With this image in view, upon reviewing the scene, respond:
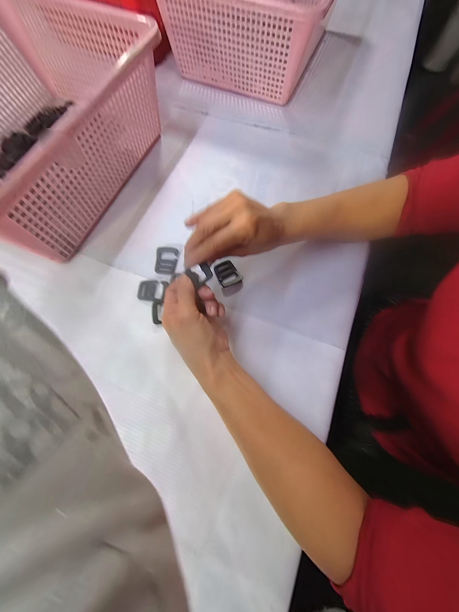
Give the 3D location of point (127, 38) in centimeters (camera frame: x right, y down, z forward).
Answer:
(-15.2, -39.6, 29.4)

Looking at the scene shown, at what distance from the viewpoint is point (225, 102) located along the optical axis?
16.30 inches

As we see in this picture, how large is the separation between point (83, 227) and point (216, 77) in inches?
16.15

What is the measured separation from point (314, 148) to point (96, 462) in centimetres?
51.2

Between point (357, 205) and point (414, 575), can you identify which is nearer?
point (414, 575)

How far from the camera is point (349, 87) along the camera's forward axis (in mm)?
419

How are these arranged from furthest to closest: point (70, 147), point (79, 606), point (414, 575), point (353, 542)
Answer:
point (70, 147) → point (353, 542) → point (414, 575) → point (79, 606)

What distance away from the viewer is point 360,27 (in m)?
0.494

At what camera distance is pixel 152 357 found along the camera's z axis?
26.5 centimetres

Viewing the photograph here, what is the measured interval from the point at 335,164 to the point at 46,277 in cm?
51.8

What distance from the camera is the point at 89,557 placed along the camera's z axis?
0.074 m

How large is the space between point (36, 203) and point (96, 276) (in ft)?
0.342

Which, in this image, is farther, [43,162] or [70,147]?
[70,147]

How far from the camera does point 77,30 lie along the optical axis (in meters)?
0.304

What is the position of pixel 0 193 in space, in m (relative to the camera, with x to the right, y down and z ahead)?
(-0.220, -0.108, 0.191)

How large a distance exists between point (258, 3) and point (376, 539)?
0.637m

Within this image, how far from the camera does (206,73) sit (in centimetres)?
40.5

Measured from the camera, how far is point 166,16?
34.8cm

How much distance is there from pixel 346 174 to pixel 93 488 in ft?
1.672

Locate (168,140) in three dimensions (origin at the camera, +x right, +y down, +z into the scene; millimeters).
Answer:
(-116, -314, 377)

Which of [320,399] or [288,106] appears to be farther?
[288,106]

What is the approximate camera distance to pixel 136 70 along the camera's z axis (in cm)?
26.8

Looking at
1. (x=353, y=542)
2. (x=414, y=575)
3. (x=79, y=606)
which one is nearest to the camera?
(x=79, y=606)
